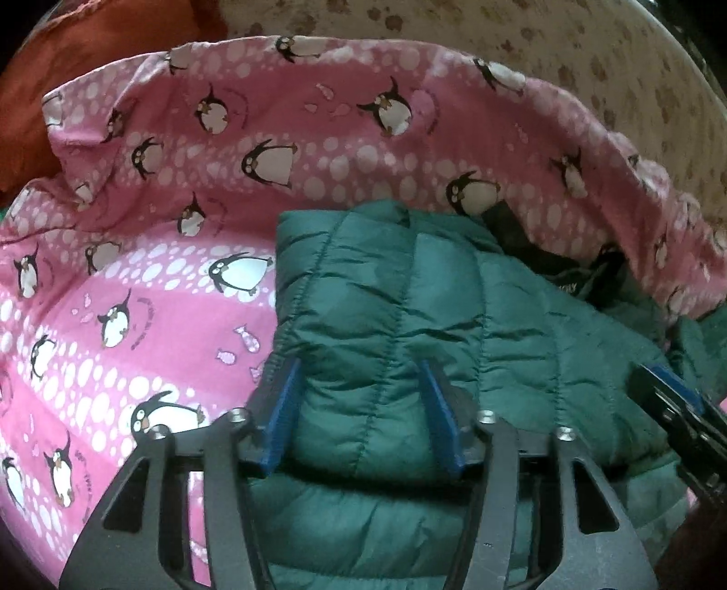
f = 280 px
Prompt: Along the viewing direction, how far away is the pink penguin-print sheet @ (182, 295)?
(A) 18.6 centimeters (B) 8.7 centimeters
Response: (A)

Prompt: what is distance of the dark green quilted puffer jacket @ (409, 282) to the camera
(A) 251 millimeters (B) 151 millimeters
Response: (B)

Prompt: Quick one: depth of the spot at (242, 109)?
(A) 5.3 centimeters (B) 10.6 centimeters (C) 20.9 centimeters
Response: (C)

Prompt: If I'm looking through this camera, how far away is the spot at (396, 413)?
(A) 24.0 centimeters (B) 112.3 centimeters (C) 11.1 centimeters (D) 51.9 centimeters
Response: (C)

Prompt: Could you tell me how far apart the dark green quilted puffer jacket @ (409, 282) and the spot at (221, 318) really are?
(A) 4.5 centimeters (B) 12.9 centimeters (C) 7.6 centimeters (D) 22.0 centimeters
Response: (B)

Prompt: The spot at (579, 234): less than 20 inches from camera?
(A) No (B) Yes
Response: (B)

